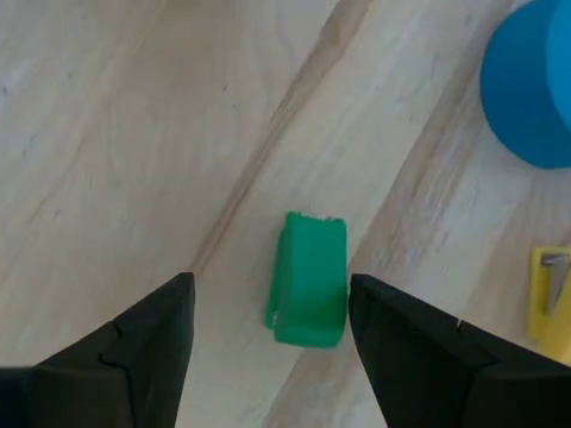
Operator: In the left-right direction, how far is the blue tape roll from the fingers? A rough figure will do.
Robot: right: 83 mm
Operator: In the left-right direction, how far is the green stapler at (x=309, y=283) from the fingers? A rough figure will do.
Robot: right: 11 mm
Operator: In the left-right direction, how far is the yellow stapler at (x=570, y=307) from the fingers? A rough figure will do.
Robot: right: 99 mm
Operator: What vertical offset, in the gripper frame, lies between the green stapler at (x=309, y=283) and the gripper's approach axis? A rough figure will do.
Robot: up: 1 mm
